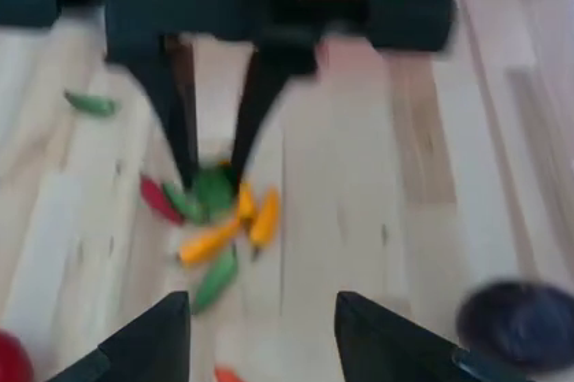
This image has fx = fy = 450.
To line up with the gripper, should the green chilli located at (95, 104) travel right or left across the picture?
right
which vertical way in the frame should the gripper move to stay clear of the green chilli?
down
